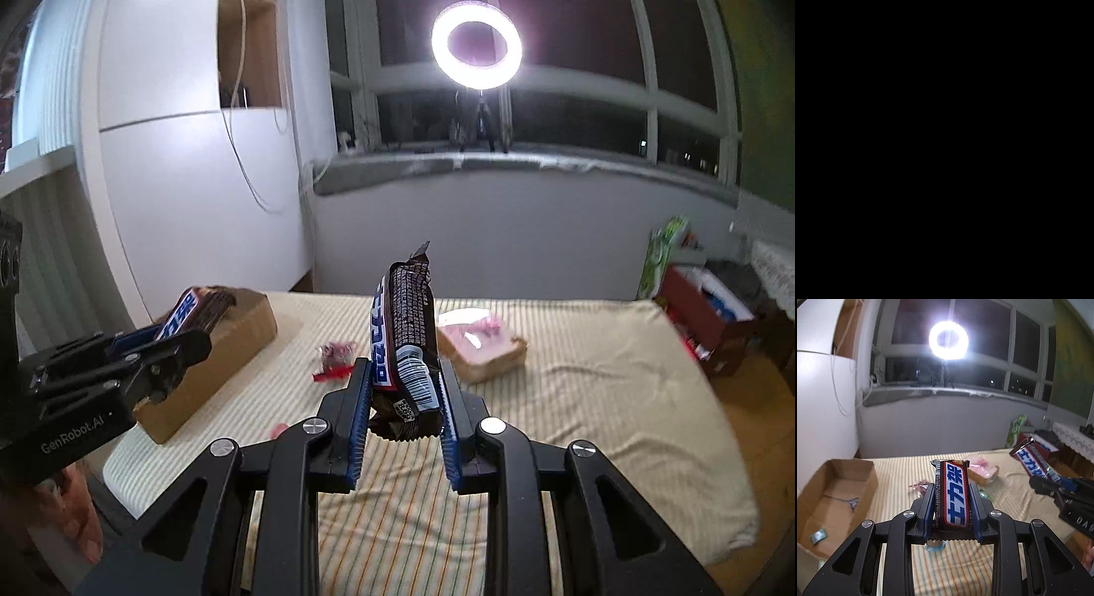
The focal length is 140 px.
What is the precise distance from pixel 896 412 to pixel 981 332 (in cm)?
149.3

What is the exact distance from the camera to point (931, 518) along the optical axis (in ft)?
0.27

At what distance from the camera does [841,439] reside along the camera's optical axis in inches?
20.01

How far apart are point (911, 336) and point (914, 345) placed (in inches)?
5.26

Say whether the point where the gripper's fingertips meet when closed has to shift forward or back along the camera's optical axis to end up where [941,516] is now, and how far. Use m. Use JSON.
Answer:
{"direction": "back", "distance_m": 0.041}

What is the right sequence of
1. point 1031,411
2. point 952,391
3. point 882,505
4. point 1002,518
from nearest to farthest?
point 1002,518 < point 882,505 < point 952,391 < point 1031,411

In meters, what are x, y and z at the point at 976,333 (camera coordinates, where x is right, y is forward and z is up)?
(0.345, 1.255, 1.386)

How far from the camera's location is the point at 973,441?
1010 millimetres

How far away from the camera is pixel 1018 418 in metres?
0.99

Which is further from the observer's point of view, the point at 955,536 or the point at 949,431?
the point at 949,431

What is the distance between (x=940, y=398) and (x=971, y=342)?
3.733 feet

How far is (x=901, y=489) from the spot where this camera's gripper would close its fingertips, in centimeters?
23.7

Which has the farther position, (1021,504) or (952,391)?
(952,391)

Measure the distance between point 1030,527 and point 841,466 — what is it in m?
0.41

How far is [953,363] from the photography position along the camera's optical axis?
1387mm

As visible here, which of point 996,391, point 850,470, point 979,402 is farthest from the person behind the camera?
point 996,391

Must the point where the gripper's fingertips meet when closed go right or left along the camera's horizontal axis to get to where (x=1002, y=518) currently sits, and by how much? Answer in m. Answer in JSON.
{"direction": "right", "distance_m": 0.026}

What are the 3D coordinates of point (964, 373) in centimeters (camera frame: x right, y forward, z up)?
(21.4, 147.9, 86.6)

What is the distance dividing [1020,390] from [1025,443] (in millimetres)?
2057

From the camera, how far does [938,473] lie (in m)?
0.11

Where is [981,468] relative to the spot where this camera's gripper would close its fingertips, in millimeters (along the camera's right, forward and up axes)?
(94, 250, -19)

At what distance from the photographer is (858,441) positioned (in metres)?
0.75

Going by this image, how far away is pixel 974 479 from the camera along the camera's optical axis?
36.7 centimetres

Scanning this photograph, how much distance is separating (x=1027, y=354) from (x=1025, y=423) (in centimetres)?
140.6

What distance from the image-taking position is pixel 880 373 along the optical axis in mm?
1192

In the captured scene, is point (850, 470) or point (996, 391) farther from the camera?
point (996, 391)

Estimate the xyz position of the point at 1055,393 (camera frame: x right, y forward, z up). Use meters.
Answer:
(0.999, 0.926, 0.506)
